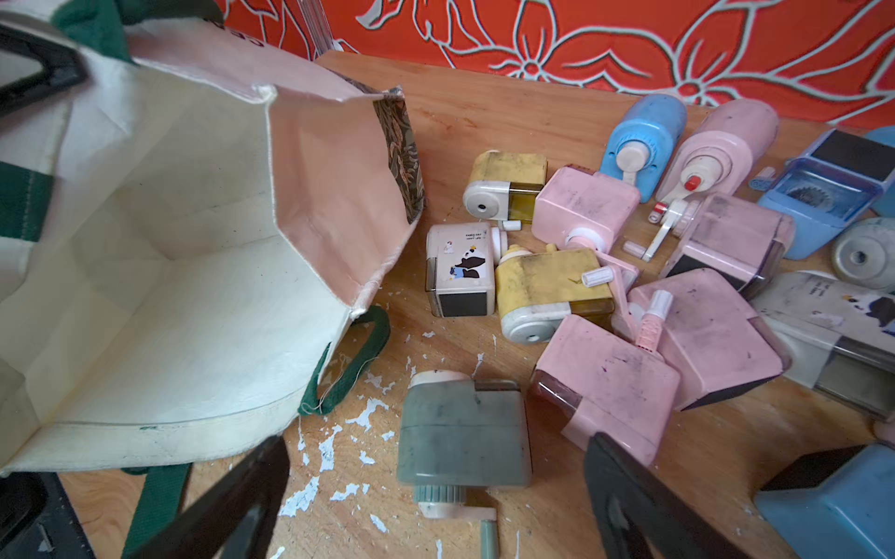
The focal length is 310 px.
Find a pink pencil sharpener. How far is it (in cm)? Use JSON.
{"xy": [607, 383], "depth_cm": 20.1}
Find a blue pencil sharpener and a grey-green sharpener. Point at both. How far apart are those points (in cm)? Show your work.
Blue pencil sharpener: pixel (648, 132), depth ≈ 28.9 cm
Grey-green sharpener: pixel (464, 429), depth ≈ 19.6 cm
Offset in the image plane ≈ 27.6 cm
Depth offset = 28.9 - 19.6 = 9.3 cm
Distance = √(offset in the image plane² + depth offset²) = √(27.6² + 9.3²) = 29.1 cm
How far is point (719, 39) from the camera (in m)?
0.41
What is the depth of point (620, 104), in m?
0.46
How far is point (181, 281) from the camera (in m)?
0.36
